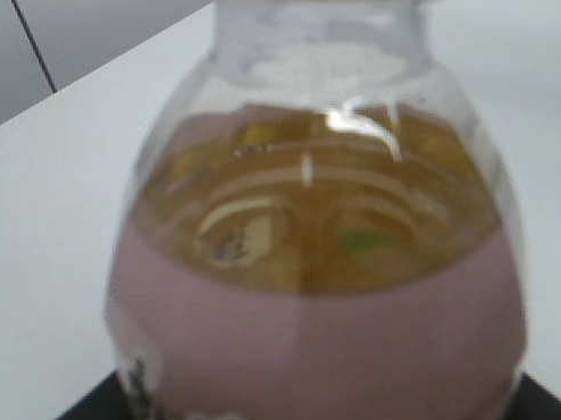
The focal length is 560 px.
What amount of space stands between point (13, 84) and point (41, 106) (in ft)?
0.27

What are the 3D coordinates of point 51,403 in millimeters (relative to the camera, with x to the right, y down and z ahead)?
(-106, 89, 266)

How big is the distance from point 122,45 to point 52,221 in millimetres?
327

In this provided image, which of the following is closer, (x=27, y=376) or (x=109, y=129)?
(x=27, y=376)

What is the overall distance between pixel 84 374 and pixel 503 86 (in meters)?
0.34

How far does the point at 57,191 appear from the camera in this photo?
0.39 m

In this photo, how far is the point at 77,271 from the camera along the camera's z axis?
1.081 ft

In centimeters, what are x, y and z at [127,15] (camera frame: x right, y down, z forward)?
(-16.7, -21.4, 62.0)

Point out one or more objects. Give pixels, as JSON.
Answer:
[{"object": "bottle", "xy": [317, 321]}]

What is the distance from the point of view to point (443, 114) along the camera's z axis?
15.72 inches

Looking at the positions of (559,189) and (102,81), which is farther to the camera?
(102,81)

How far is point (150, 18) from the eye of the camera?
0.64 meters

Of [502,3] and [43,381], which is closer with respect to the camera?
[43,381]

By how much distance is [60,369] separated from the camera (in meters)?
0.28

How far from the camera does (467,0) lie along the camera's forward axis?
534 mm

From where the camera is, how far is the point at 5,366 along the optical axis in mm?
286

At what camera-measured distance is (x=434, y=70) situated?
0.45 m
